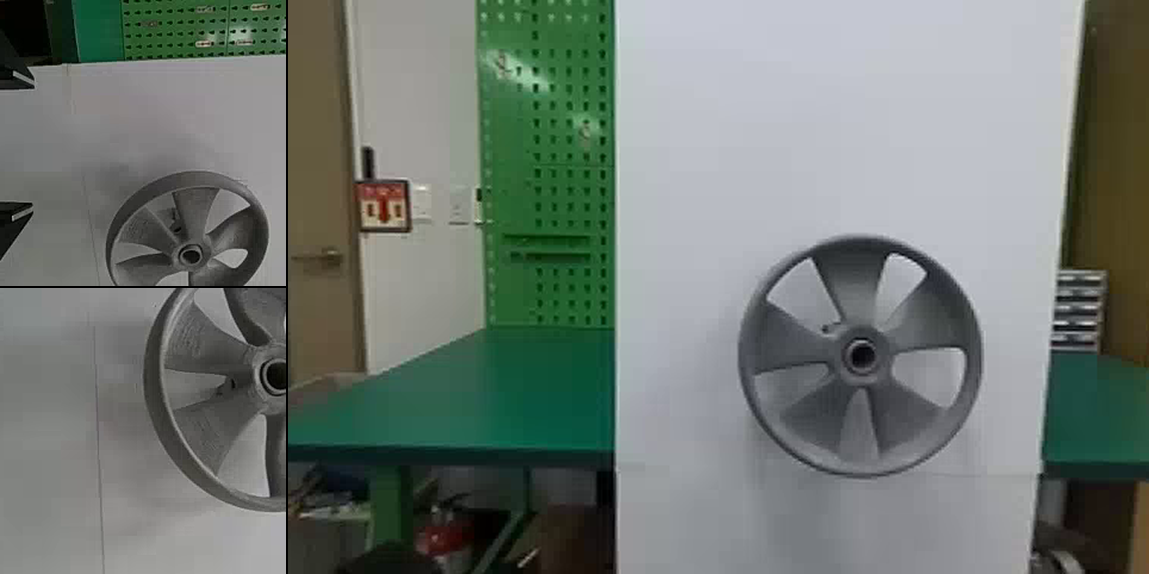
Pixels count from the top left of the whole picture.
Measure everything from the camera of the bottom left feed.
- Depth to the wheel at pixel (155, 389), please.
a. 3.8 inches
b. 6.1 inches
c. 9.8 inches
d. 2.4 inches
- c
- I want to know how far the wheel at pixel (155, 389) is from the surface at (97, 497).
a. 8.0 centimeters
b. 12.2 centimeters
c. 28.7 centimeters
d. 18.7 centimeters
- d
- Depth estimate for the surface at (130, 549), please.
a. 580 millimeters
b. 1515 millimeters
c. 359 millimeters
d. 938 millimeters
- c
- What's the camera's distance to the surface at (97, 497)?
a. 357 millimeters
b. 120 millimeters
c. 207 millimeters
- a
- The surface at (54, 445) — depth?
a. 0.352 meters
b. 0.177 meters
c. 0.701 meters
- a
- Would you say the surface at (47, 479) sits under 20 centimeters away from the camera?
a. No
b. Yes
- a
